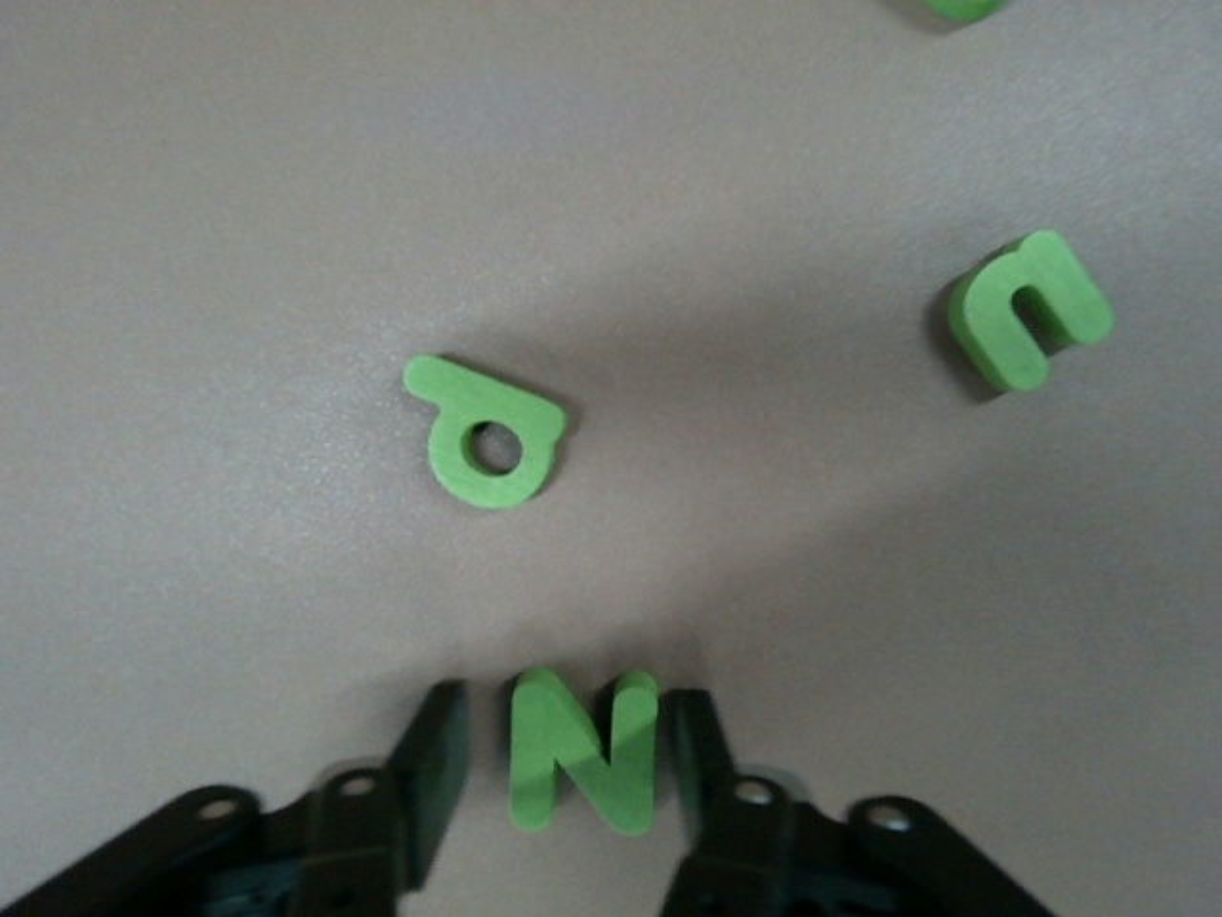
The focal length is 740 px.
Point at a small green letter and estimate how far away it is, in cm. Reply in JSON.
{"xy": [554, 736], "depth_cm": 14.8}
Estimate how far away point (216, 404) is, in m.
0.149
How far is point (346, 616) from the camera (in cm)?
15.3
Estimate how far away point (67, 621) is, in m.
0.155
